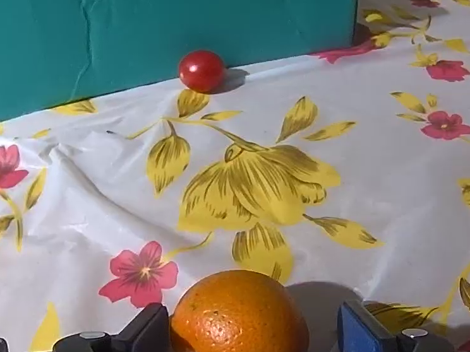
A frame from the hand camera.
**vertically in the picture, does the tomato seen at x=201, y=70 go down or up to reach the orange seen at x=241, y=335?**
down

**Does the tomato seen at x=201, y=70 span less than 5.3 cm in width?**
yes

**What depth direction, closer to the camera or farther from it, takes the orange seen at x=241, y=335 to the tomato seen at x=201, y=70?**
farther

